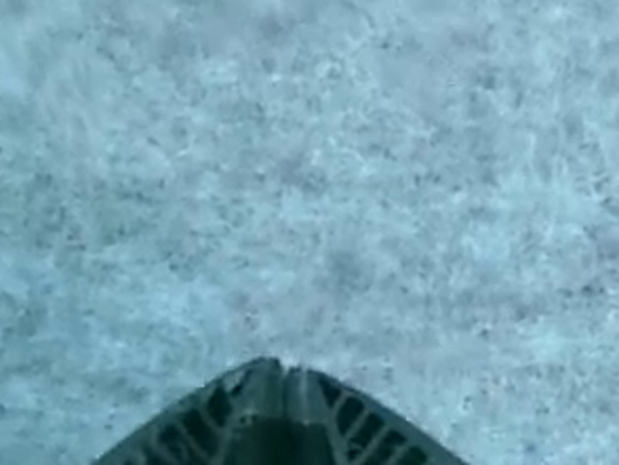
Question: Of the spot at pixel [302, 413] and the spot at pixel [516, 24], which sits deeper in the scene?
Answer: spot at pixel [516, 24]

Question: In this picture, how far from the camera is the spot at pixel [436, 379] (inches)?
Answer: 6

Question: How far is the spot at pixel [89, 85] from me, looking through this camera (inches)?
Answer: 6

Question: Let me know the depth of the spot at pixel [384, 127]. Use inches.
Answer: 6

Question: In this image, is the spot at pixel [150, 57] over 4 in away from the camera? (Y/N)
Answer: Y.

Question: What's the camera's distance to the spot at pixel [514, 417] (inches)?
Answer: 6

